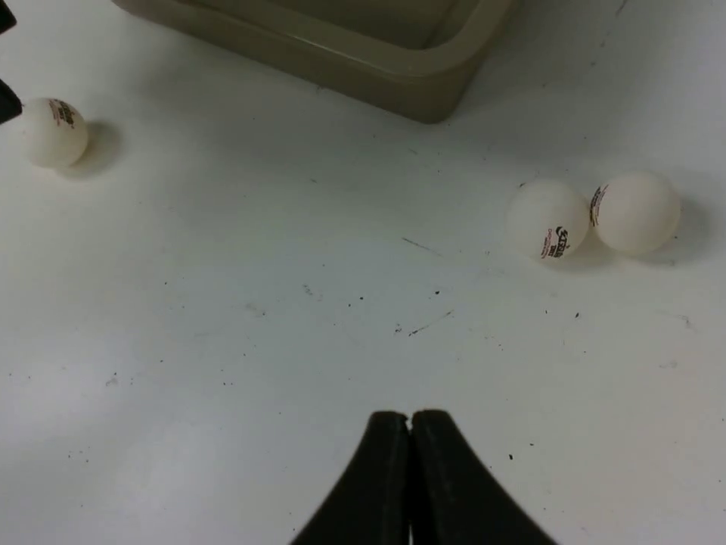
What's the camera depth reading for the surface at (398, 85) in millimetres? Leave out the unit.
343
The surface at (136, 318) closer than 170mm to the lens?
no
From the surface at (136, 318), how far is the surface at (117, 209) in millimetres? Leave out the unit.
71
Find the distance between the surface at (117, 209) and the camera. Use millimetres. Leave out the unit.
406
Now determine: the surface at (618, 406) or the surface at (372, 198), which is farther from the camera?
surface at (372, 198)
